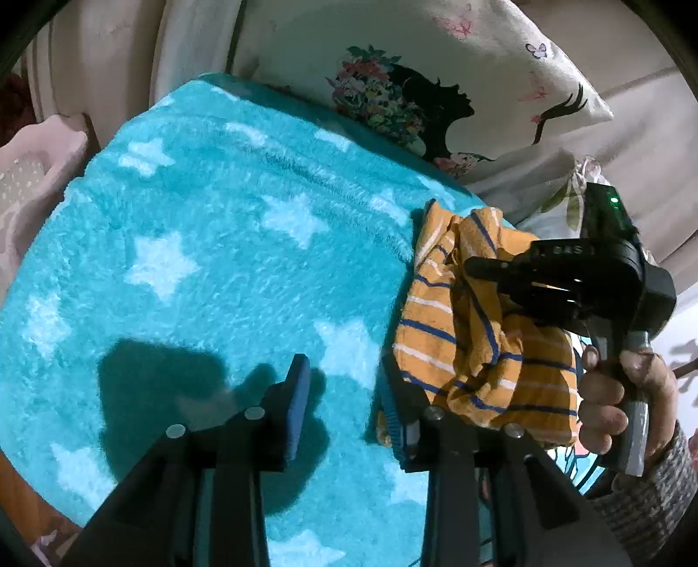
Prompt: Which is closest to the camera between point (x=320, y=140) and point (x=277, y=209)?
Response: Between point (x=320, y=140) and point (x=277, y=209), the one that comes first in depth is point (x=277, y=209).

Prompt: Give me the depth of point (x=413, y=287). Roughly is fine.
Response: From where the picture was taken, point (x=413, y=287) is about 21 cm away.

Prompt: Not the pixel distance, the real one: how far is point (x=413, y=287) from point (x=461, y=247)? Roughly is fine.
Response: In the real scene, point (x=413, y=287) and point (x=461, y=247) are separated by 7 cm, point to point.

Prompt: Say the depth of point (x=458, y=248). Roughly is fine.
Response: From the look of it, point (x=458, y=248) is 24 cm from the camera.

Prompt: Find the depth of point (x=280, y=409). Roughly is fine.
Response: Point (x=280, y=409) sits 8 cm from the camera.

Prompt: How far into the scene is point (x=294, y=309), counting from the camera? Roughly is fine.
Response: Point (x=294, y=309) sits 18 cm from the camera.

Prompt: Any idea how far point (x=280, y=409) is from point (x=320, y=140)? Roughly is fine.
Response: distance from point (x=280, y=409) to point (x=320, y=140) is roughly 27 cm

